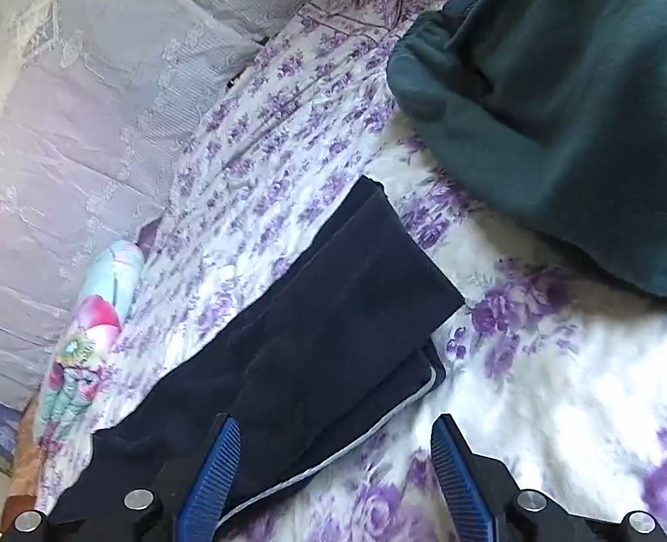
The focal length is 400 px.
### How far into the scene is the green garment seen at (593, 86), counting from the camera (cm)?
Looks like 8.7 centimeters.

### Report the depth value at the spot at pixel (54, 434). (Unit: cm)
71.3 centimeters.

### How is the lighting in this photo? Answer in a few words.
Bright, with washed-out patches lower right

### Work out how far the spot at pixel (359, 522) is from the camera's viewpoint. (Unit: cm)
About 12.2 centimeters.

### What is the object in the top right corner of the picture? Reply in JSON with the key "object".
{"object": "dark green garment"}

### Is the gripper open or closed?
The gripper is open.

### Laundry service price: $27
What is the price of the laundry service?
The laundry service costs $27.

